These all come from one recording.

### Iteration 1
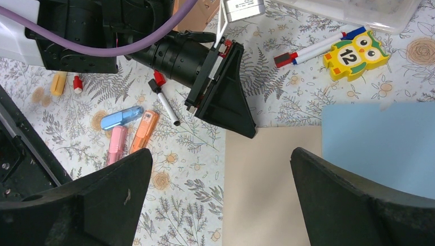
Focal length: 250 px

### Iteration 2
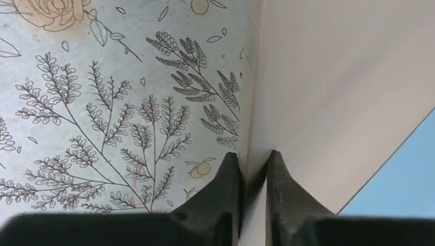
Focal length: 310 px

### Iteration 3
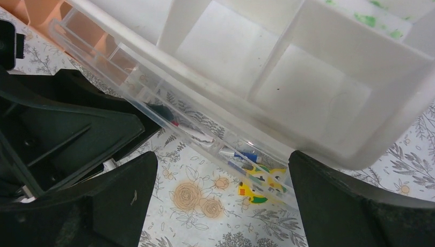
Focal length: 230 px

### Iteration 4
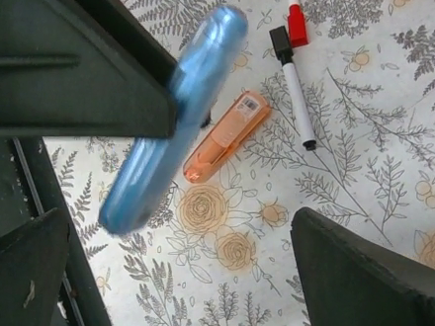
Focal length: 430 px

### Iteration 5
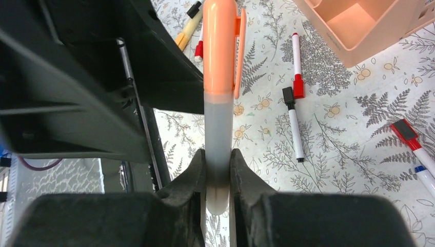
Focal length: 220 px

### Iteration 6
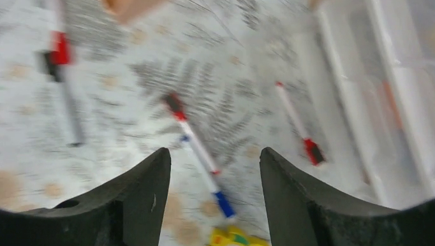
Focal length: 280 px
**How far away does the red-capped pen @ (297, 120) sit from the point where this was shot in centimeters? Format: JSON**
{"estimate_cm": 31}

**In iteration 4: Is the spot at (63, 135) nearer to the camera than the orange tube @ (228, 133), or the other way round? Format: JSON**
{"estimate": "spot at (63, 135)"}

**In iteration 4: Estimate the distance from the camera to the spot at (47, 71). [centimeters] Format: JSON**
{"estimate_cm": 13}

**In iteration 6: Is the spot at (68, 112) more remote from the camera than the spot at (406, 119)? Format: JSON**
{"estimate": true}

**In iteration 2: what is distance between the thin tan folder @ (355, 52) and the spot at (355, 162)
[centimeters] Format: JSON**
{"estimate_cm": 9}

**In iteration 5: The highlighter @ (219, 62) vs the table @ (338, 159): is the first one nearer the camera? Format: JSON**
{"estimate": true}

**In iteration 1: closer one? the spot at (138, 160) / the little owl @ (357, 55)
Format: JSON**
{"estimate": "spot at (138, 160)"}

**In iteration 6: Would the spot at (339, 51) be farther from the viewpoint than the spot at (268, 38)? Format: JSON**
{"estimate": false}

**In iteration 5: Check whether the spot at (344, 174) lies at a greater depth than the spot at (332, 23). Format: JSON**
{"estimate": false}

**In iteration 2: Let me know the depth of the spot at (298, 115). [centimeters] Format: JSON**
{"estimate_cm": 19}

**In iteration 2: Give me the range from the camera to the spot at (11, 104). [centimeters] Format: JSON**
{"estimate_cm": 15}

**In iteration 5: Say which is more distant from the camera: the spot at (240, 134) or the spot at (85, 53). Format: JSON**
{"estimate": "spot at (240, 134)"}

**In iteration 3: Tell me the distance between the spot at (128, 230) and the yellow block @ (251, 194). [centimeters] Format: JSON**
{"estimate_cm": 25}

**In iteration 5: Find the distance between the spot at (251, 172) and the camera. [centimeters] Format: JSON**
{"estimate_cm": 10}

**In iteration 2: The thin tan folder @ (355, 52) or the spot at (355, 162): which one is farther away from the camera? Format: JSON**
{"estimate": "spot at (355, 162)"}

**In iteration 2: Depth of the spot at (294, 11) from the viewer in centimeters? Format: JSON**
{"estimate_cm": 16}

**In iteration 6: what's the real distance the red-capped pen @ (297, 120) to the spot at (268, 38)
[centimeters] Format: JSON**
{"estimate_cm": 10}

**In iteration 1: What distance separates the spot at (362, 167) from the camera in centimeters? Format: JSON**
{"estimate_cm": 29}

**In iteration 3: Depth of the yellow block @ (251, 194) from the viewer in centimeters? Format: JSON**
{"estimate_cm": 33}

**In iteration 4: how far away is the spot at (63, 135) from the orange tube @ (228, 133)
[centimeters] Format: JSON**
{"estimate_cm": 21}

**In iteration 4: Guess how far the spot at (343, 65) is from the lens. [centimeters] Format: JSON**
{"estimate_cm": 33}

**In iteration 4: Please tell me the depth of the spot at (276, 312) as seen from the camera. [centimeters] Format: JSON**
{"estimate_cm": 30}

